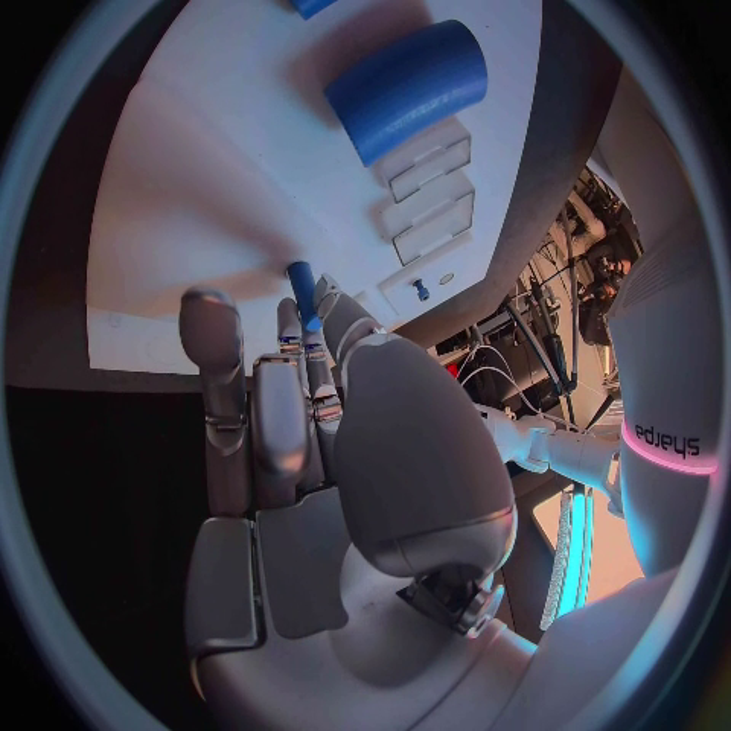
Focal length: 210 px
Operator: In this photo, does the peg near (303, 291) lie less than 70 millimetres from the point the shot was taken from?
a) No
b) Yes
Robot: a)
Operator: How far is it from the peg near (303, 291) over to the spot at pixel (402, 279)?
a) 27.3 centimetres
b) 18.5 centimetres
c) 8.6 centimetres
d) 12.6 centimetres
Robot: d)
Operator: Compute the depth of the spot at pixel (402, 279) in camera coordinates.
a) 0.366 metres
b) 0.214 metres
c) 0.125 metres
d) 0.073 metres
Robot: b)
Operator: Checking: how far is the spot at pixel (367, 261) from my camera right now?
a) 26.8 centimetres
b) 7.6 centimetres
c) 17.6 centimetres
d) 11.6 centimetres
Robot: c)
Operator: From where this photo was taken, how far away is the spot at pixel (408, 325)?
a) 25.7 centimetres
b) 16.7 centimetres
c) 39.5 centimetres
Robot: c)
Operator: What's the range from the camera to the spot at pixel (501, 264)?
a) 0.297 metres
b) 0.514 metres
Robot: a)
